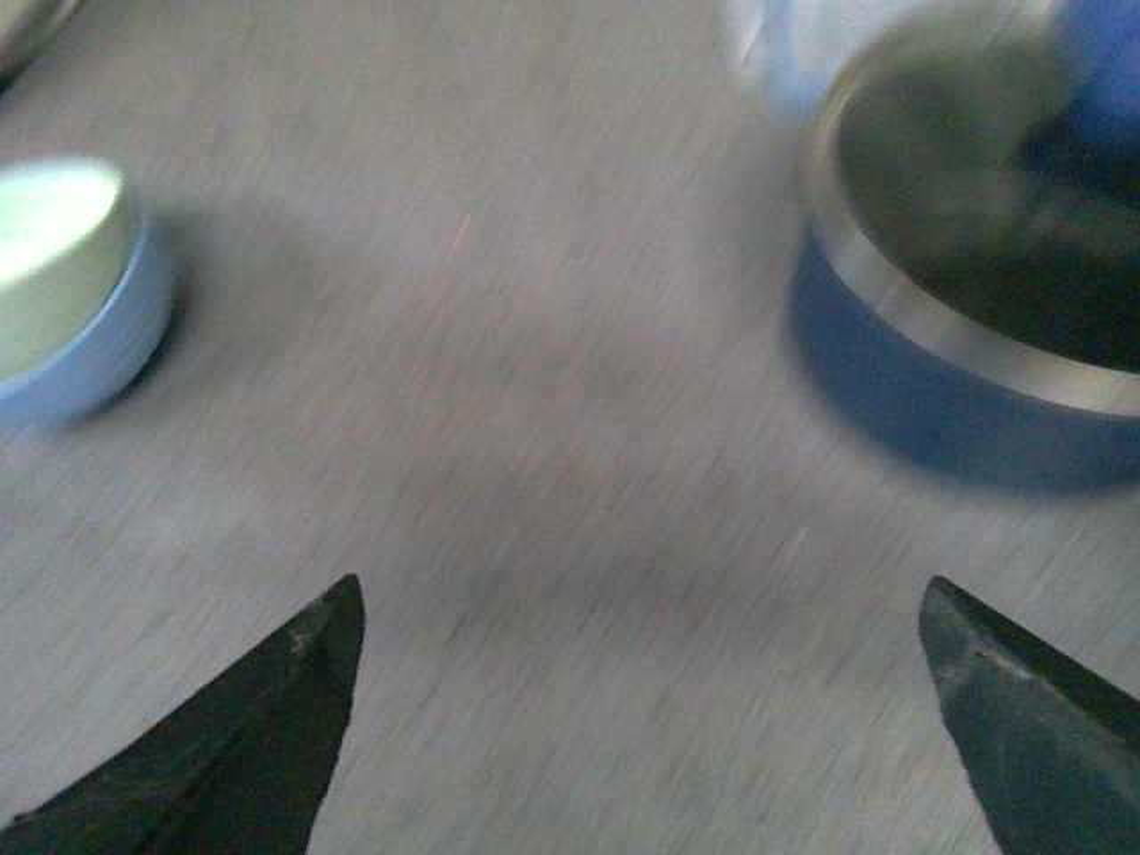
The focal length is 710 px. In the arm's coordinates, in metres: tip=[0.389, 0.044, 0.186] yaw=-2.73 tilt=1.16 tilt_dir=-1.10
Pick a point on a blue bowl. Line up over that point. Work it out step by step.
Blue bowl: pixel (65, 387)
Where the gripper would land: (649, 797)
Offset right in the picture ~ -0.232 m
Offset up in the picture ~ 0.144 m
Picture right, in the arm's axes = (cos(yaw), sin(yaw)) = (cos(-2.73), sin(-2.73)) = (-0.916, -0.400)
Picture up, in the arm's axes = (-sin(yaw), cos(yaw)) = (0.400, -0.916)
Move = offset right * picture right + offset up * picture up = -0.232 * (-0.916, -0.400) + 0.144 * (0.400, -0.916) = (0.270, -0.039) m
Goal = tip + move = (0.389, 0.044) + (0.270, -0.039) = (0.659, 0.005) m
Distance to move = sqrt(0.270**2 + (-0.039)**2) = 0.273 m
Lined up already (within 0.02 m)? 0.273 >= 0.02, so no
